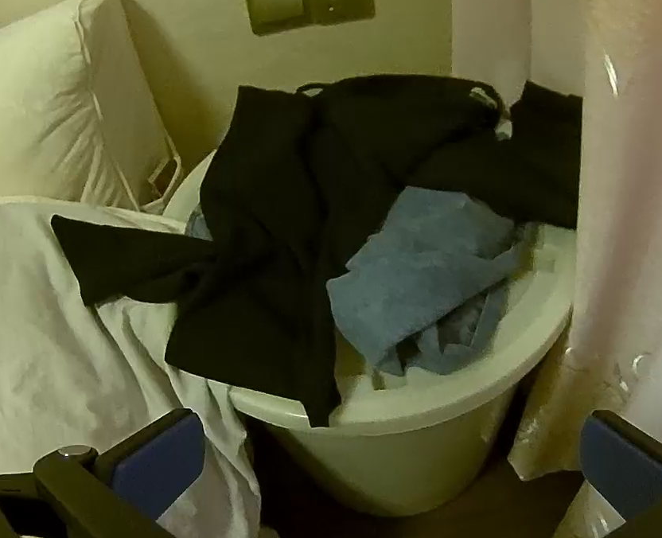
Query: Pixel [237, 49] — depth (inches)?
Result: 31.5
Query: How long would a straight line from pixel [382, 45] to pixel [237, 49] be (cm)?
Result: 21.2
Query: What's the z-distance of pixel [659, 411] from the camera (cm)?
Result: 46.9
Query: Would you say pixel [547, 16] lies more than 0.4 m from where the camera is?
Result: Yes.
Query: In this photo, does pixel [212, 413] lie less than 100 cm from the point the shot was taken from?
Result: Yes.
